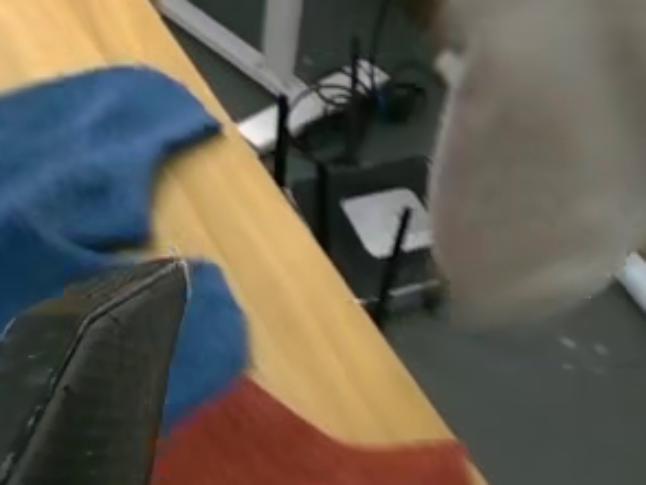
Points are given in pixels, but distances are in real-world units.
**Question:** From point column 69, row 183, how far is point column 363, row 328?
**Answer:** Somewhere around 114 mm.

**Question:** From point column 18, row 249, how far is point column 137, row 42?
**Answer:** Somewhere around 146 mm.

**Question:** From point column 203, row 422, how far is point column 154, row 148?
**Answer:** Somewhere around 117 mm.

